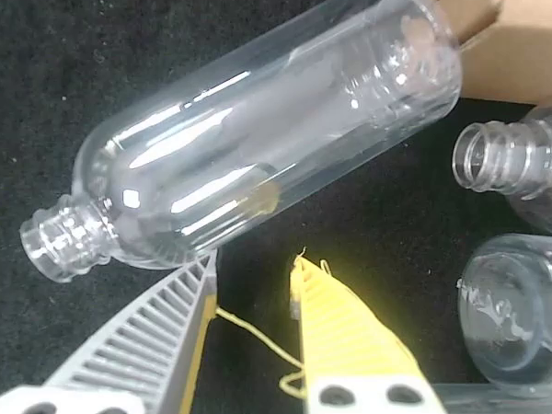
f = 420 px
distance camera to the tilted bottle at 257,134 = 0.090 m
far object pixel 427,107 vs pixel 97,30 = pixel 97,30
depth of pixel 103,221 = 0.096 m
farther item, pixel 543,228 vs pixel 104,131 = pixel 543,228
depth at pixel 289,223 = 0.133 m
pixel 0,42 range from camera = 0.128 m
